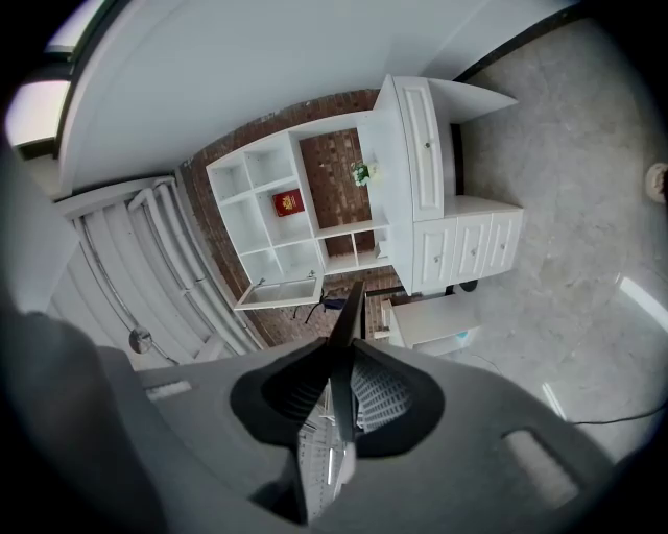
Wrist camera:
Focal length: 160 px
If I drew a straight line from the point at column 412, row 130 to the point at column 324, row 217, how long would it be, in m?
about 0.960 m
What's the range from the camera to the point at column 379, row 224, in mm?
about 1058 mm
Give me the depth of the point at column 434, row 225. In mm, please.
about 649 mm
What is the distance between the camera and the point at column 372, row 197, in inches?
about 45.8 in
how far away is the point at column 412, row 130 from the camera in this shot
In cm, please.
about 47.5 cm
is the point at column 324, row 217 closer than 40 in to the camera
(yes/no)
no
